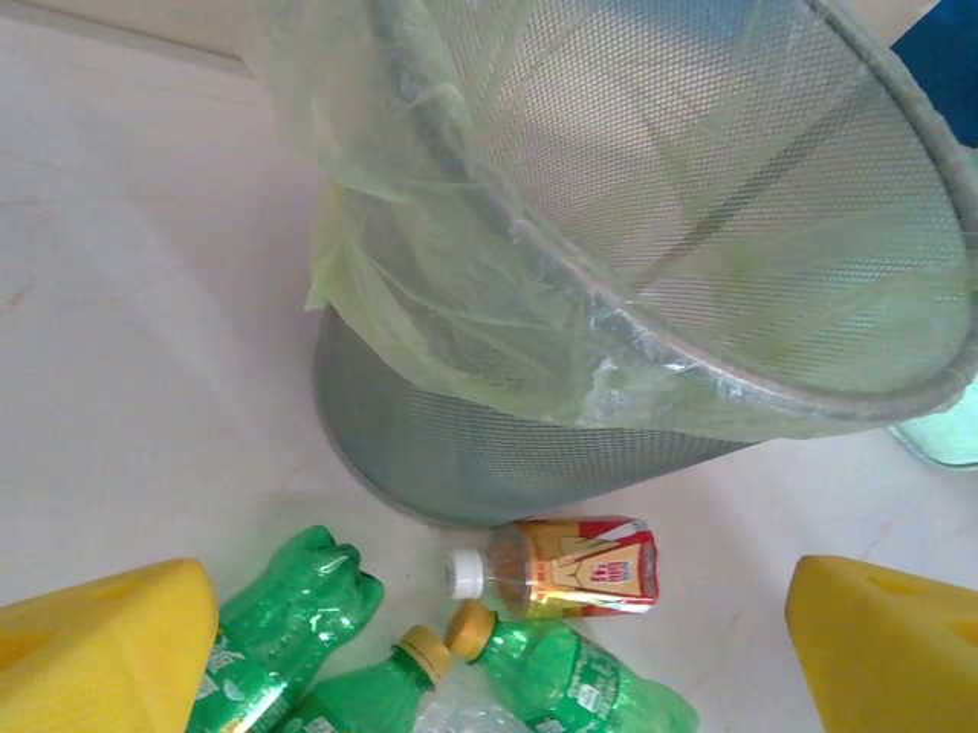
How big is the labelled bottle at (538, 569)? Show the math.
True size ≈ 13.1 cm
Opposite edges: (445, 574), (655, 563)
Size in pixels = √((655 - 445)² + (574 - 563)²) = 210 px
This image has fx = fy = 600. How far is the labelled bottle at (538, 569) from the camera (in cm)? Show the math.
Depth = focal length · true size / size in pixels = 600 · 13.1 / 210 = 37.4 cm
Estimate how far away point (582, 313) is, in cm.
14.0
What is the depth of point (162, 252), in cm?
39.8
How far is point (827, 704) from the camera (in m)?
0.09
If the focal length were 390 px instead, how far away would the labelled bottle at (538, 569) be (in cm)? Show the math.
Depth = focal length · true size / size in pixels = 390 · 13.1 / 210 = 24.3 cm
